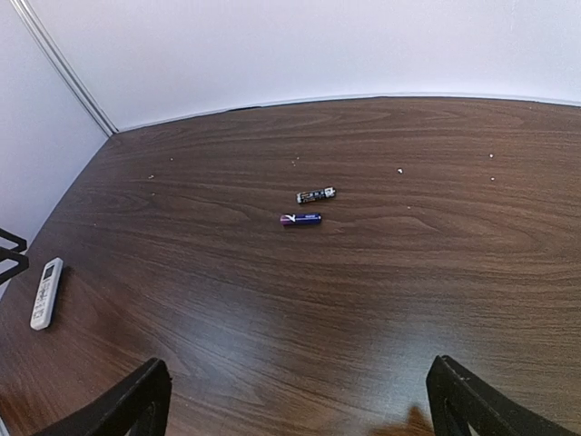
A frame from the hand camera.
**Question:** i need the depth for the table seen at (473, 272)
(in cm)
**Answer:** 23.4 cm

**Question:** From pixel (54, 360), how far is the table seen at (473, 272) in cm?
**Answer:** 53.3 cm

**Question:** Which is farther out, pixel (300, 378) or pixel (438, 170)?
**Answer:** Pixel (438, 170)

